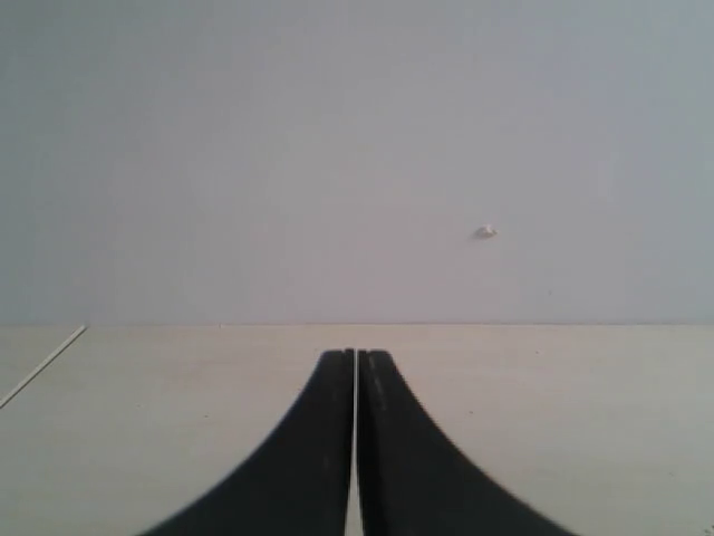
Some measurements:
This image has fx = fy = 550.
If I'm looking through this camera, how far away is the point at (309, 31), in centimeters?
58.6 cm
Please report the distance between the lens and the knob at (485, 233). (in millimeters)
669 mm
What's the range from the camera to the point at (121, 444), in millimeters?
487 mm
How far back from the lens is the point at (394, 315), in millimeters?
708 mm
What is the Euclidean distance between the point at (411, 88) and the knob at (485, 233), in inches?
7.7 in
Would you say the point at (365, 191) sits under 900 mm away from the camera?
yes
